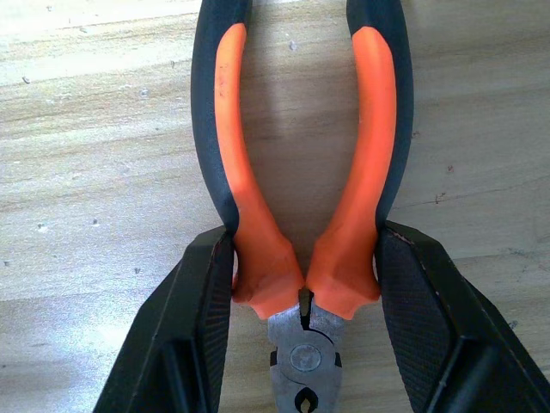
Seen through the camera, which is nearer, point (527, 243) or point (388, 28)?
point (388, 28)

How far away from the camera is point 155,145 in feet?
0.329

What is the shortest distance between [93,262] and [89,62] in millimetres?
62

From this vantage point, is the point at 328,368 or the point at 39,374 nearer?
the point at 328,368

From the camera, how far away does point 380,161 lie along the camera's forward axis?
3.26 inches

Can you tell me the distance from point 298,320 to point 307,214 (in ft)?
0.098

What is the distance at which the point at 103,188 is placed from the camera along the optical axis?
105mm

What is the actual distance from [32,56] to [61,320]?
0.084 meters

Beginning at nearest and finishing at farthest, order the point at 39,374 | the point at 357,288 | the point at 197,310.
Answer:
the point at 197,310, the point at 357,288, the point at 39,374

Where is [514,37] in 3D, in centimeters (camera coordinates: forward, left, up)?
(9.4, -6.8, 4.7)

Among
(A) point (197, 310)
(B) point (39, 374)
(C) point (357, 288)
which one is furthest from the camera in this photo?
(B) point (39, 374)

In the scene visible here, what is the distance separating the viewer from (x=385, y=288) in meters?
0.090

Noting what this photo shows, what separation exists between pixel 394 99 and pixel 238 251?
0.055 m

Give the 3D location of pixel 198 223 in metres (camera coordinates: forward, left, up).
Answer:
(0.104, 0.022, -0.005)

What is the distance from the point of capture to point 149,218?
106 millimetres

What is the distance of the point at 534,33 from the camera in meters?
0.094

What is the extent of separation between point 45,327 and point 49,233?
0.034 m

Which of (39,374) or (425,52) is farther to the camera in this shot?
(39,374)

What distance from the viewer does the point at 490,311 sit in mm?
63

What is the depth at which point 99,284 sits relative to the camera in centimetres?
11.1

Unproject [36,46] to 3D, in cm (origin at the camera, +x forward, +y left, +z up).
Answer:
(9.5, 6.7, 4.5)

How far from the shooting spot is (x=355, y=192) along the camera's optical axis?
86mm

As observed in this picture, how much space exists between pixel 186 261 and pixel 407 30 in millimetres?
84
